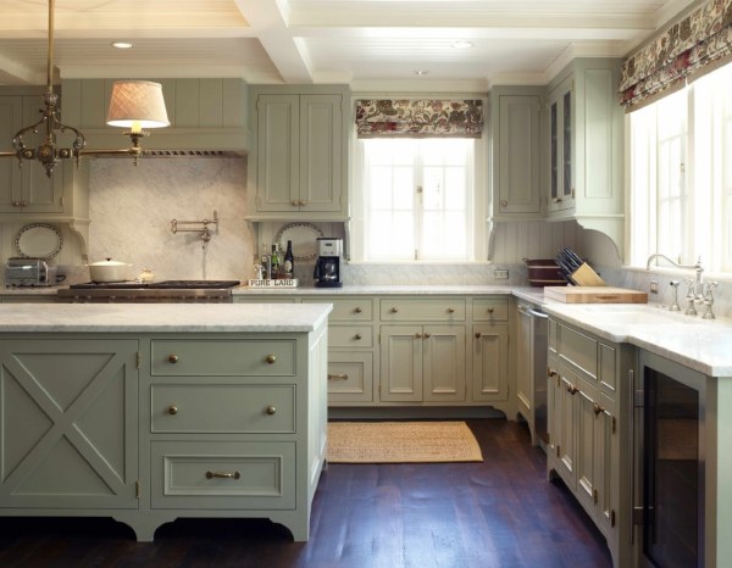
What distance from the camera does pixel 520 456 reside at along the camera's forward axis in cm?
389

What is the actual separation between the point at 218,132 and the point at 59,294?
1.56 meters

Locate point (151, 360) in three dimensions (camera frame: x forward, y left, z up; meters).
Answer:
(2.71, 0.84, -0.30)

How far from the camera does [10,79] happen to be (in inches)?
192

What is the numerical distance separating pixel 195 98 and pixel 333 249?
1.43 m

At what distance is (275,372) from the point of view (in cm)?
271

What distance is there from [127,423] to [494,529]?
1552 mm

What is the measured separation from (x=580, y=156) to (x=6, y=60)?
385 centimetres

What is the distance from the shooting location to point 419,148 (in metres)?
5.33

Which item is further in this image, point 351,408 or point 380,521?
point 351,408

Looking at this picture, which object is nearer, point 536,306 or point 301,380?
point 301,380

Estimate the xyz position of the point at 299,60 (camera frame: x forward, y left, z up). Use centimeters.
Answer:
(438, 42, 142)

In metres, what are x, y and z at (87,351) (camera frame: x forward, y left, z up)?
(2.71, 1.09, -0.27)

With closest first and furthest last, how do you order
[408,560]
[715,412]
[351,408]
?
1. [715,412]
2. [408,560]
3. [351,408]

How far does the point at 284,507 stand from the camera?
8.97 feet

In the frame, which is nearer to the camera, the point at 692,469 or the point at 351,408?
the point at 692,469

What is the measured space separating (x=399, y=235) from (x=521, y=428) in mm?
1747

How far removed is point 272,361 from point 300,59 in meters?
2.39

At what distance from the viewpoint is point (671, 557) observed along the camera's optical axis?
2137mm

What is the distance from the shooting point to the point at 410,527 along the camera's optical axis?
9.50 ft

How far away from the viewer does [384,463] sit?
12.4 feet

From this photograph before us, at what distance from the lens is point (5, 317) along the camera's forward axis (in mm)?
2902

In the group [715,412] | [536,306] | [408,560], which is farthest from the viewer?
[536,306]
